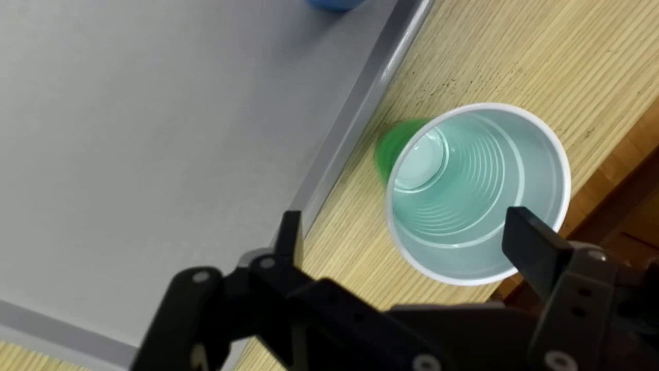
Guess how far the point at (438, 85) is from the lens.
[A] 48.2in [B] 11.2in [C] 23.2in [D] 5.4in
B
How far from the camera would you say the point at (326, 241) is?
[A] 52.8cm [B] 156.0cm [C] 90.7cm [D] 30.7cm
D
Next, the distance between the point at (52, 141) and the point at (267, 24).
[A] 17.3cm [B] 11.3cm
A
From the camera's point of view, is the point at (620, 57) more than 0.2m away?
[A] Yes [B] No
A
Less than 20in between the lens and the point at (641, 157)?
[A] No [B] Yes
A
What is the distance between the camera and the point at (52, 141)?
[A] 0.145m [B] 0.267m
B
